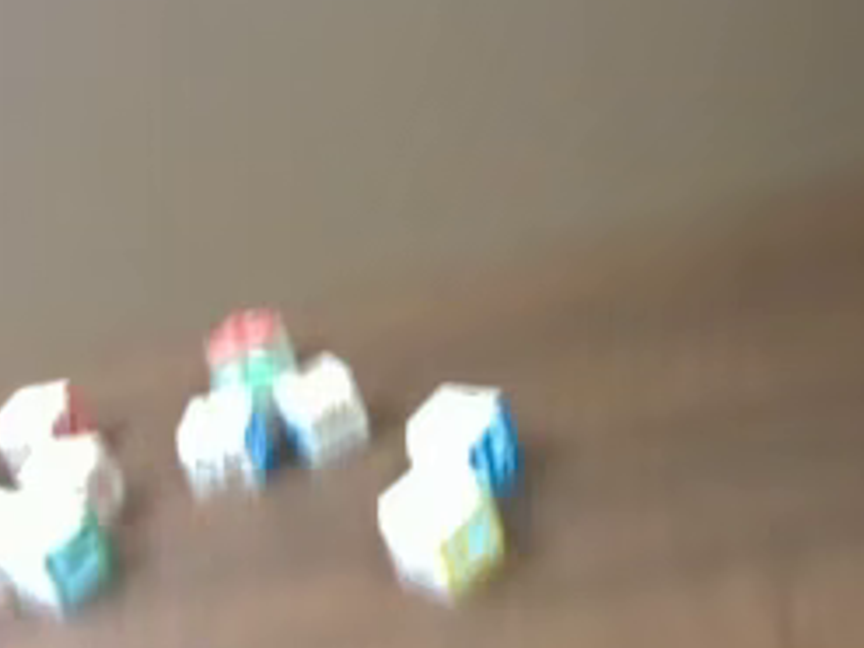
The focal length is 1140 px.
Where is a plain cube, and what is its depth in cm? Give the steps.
Location: (463, 422)
Opposite edges: (417, 411), (517, 452)
Size in pixels = √((517 − 417)² + (452 − 411)²) = 108 px
Real size ≈ 4.4 cm
Depth = focal length × real size / size in pixels = 1140 × 4.4 / 108 = 46.4 cm
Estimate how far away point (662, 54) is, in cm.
59.4
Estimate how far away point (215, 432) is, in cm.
49.3
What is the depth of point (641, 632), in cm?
36.1
